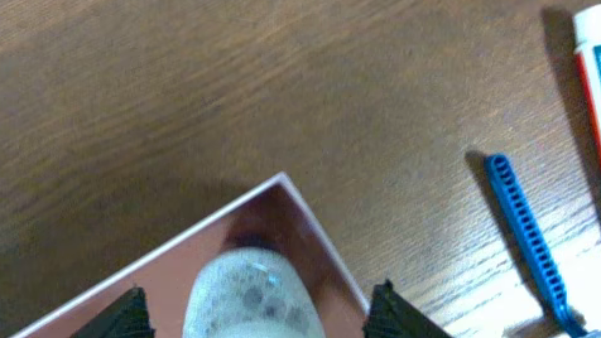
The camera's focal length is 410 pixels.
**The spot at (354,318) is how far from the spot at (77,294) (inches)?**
Best guess: 6.1 inches.

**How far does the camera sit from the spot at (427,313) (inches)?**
It's 9.4 inches away.

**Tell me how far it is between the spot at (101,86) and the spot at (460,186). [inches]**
Approximately 8.7 inches.

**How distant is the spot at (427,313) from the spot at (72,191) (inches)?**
Approximately 8.4 inches.

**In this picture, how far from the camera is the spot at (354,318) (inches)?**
Looks like 9.1 inches.

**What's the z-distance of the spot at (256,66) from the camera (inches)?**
Its depth is about 9.7 inches.

